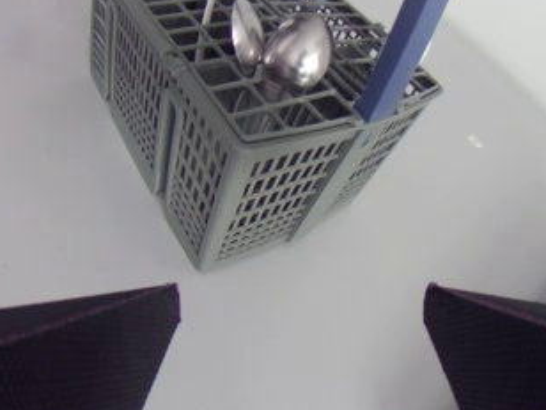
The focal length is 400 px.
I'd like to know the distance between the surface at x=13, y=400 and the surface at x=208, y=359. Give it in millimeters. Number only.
179
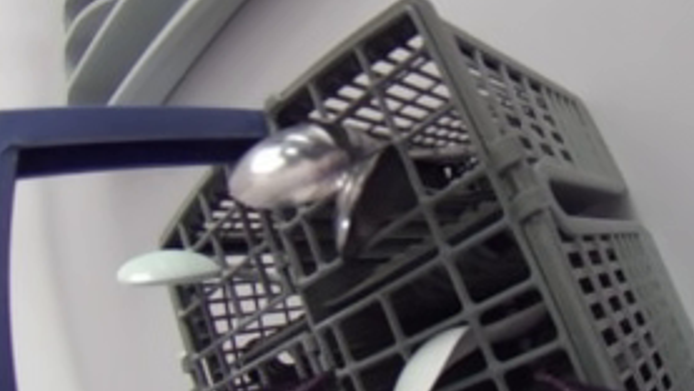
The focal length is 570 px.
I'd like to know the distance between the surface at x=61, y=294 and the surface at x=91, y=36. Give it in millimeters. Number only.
330
